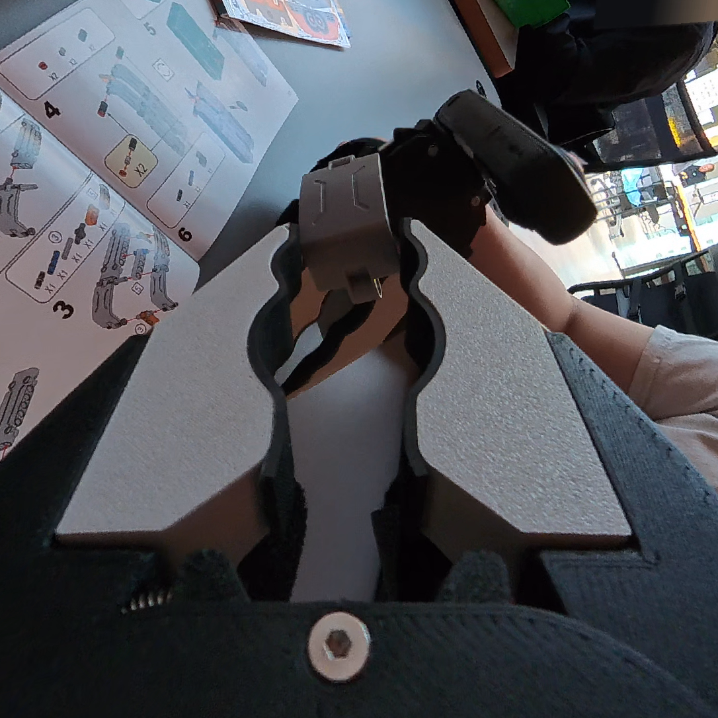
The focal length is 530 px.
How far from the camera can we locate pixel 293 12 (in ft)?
1.282

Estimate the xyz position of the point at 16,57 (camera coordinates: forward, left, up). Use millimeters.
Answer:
(211, 148, 131)

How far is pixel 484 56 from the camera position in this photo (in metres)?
0.845

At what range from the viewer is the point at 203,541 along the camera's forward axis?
0.071m

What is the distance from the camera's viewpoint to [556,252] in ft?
11.639

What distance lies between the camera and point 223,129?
12.08 inches

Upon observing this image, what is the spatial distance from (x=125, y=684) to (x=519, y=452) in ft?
0.169

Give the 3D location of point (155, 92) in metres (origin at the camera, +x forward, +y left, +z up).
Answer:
(0.267, 0.110, 0.145)

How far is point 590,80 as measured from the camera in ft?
3.402

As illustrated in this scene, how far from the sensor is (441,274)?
0.109 m

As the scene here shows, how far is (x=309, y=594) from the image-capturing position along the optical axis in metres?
0.309

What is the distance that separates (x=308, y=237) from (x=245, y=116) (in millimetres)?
241

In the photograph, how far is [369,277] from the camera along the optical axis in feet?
0.462

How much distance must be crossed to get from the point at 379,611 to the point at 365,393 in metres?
0.323

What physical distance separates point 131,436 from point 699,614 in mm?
72

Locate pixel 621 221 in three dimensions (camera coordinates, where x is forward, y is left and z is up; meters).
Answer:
(4.621, -2.351, 1.262)
